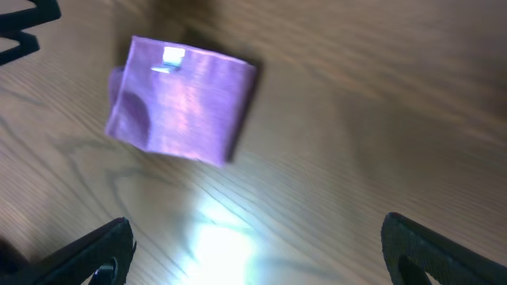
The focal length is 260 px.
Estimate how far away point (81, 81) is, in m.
0.374
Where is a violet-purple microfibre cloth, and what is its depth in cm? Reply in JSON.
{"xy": [177, 110], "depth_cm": 27.9}
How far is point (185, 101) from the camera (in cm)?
27.6
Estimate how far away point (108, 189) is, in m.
0.333
